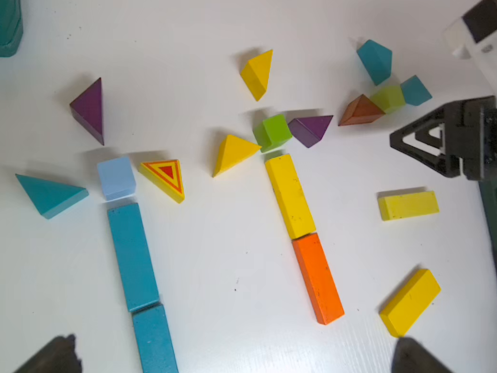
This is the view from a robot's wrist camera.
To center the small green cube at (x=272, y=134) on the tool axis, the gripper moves 0.043 m right and 0.040 m down.
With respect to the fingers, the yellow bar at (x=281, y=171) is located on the right.
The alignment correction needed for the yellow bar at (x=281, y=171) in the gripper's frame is 0.055 m right and 0.081 m down.
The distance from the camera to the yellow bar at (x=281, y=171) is 0.375 m.
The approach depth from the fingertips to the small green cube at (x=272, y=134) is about 0.282 m.
